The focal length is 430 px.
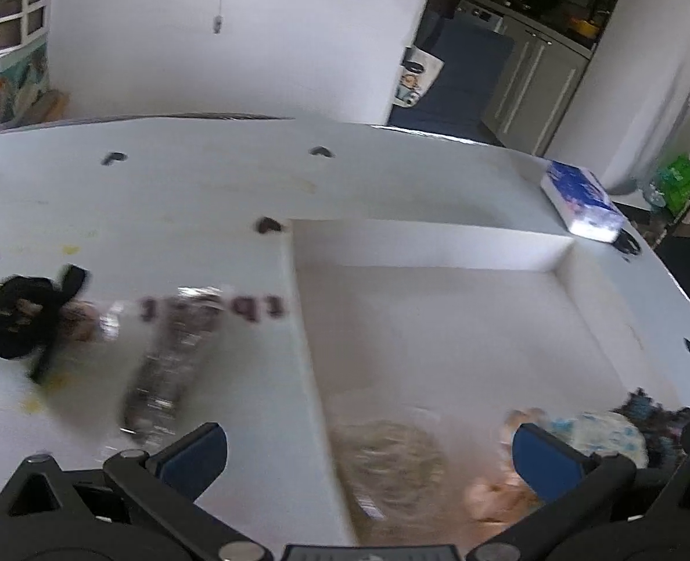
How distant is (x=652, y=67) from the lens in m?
1.367

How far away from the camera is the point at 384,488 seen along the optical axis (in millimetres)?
220

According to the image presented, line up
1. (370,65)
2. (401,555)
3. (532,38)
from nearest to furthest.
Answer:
1. (401,555)
2. (370,65)
3. (532,38)

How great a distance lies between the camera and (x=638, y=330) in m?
0.352

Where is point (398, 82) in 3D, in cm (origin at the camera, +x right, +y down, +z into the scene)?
(17.8, -70.4, 141.8)

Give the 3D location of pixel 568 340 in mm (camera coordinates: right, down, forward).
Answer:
(222, 56, 387)

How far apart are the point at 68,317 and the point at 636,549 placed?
34.0 centimetres

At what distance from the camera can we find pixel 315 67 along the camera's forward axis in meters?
1.284

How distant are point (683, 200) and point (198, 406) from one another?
6.889 ft

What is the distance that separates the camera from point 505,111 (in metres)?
2.437

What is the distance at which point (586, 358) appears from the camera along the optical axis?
37.3cm

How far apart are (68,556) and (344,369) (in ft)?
0.875

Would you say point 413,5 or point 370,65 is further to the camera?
point 370,65

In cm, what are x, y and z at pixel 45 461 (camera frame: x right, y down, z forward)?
(-7.2, 4.0, 7.8)

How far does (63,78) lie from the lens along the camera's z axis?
106.7cm

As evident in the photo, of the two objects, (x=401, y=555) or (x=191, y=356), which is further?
(x=191, y=356)

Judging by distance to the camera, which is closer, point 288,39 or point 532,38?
point 288,39

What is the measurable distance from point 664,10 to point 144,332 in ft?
7.108

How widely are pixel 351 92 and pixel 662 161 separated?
5.018 feet

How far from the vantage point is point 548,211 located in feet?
1.890

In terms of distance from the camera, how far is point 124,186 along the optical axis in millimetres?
419

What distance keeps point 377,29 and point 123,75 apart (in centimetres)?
81.1

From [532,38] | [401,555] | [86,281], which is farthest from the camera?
[532,38]
